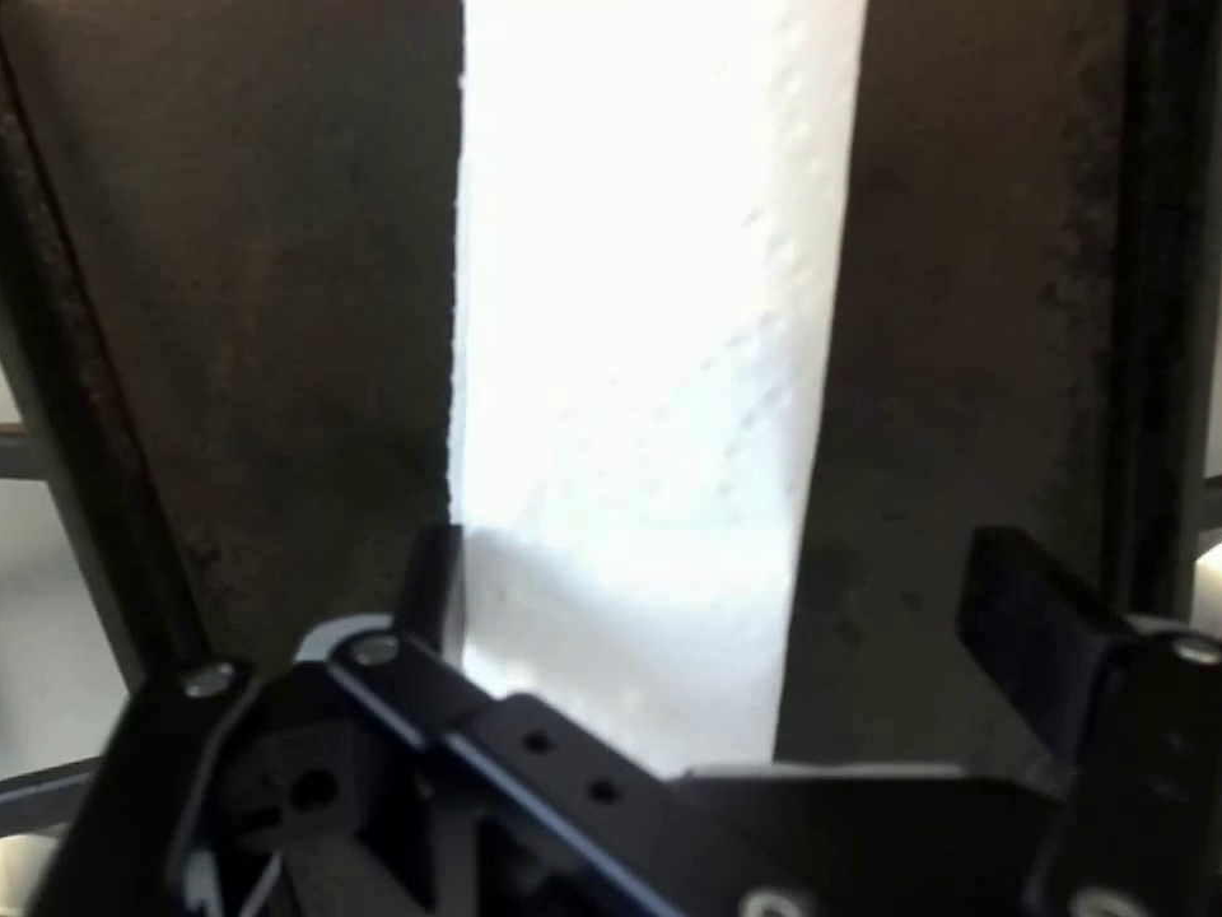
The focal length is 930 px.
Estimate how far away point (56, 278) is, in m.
0.154
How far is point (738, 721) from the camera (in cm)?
17.8
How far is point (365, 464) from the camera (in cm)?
17.5
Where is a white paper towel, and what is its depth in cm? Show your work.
Pixel: (654, 161)
Edges: (456, 375), (820, 388)
Apparent size = √((820 - 456)² + (388 - 375)²) = 364 px
Physical size ≈ 6.2 cm
Distance = focal length × physical size / apparent size = 930 × 6.2 / 364 = 15.8 cm
